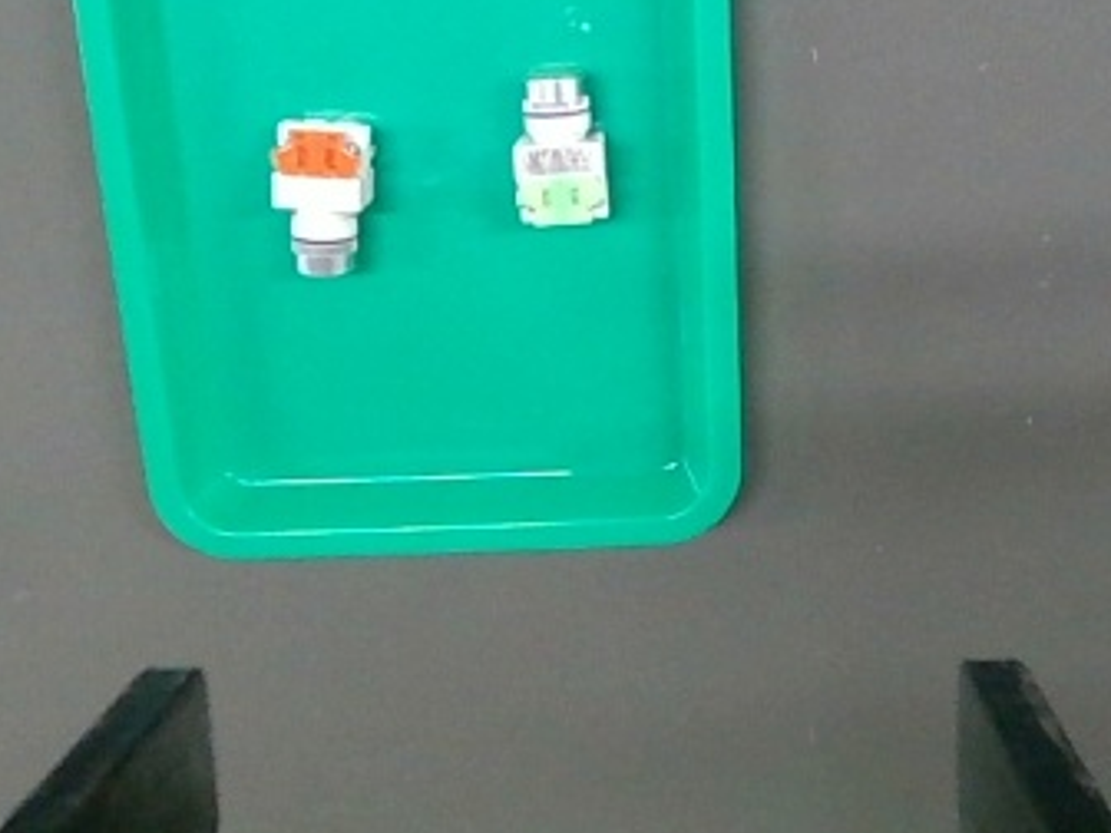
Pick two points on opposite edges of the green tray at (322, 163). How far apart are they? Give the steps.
Actual size ≈ 26.3 cm
Endpoints: (100, 172), (732, 149)
Size in pixels = √((732 - 100)² + (172 - 149)²) = 632 px
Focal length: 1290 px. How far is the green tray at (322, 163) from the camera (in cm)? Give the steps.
Depth = focal length × actual size / size in pixels = 1290 × 26.3 / 632 = 53.7 cm
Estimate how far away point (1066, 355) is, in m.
0.584
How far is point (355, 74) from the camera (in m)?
0.550
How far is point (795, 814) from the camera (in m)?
0.645
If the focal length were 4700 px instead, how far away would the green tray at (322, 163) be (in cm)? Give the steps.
Depth = focal length × actual size / size in pixels = 4700 × 26.3 / 632 = 195.6 cm
